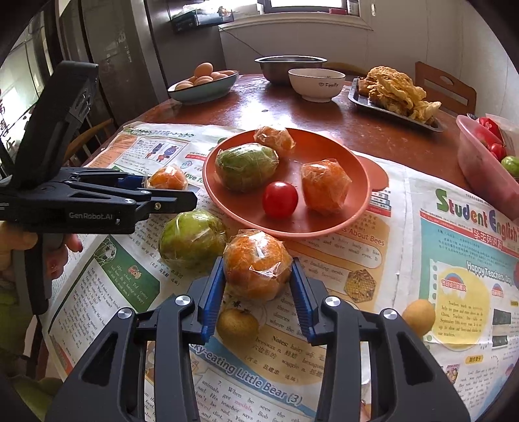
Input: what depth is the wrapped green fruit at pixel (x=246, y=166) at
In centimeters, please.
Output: approx. 16.0 centimeters
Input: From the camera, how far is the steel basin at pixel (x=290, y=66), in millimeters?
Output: approx. 356 millimeters
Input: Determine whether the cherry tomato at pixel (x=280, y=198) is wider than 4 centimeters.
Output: no
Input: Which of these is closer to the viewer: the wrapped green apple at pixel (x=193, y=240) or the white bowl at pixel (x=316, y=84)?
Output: the wrapped green apple
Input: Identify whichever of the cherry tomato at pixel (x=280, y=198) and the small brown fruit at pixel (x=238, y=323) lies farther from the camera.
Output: the cherry tomato
